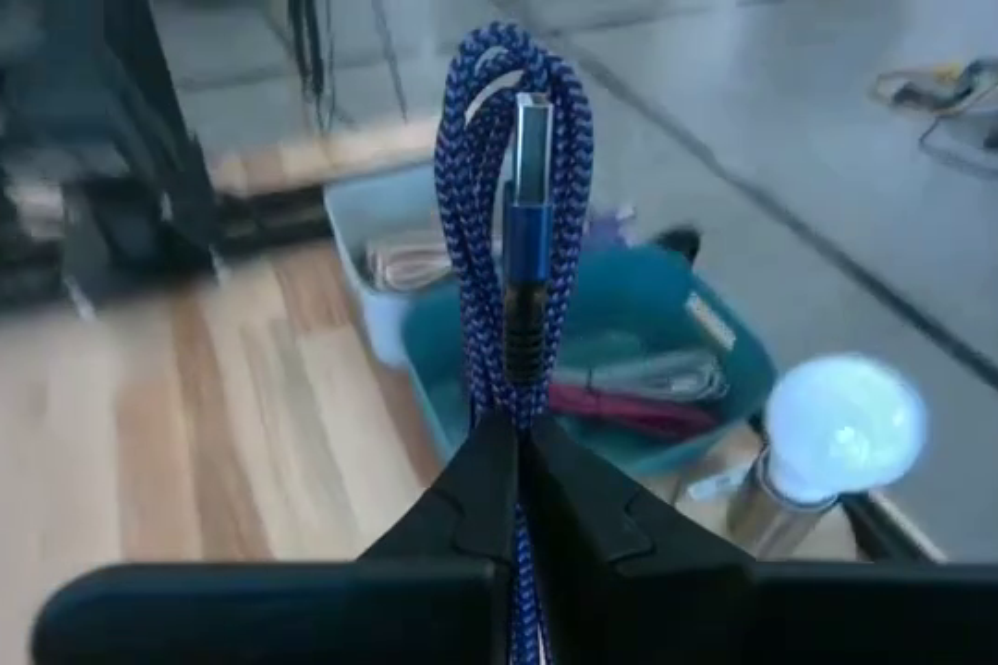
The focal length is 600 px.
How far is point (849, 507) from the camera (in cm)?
36.4
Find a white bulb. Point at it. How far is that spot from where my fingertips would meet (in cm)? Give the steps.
Where the fingertips would meet: at (520, 437), depth ≈ 10.9 cm
White bulb: at (843, 416), depth ≈ 25.1 cm
Ahead = object depth − fingertip depth = 25.1 − 10.9 = 14.2 cm
Right of the fingertips ≈ 15.0 cm
Down from the fingertips ≈ 1.6 cm
Distance = √(ahead² + right² + down²) = √(14.2² + 15.0² + 1.6²) = 20.7 cm
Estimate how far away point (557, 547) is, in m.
0.078
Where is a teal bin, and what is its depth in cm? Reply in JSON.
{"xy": [647, 311], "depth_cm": 44.2}
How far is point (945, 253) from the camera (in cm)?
197.0
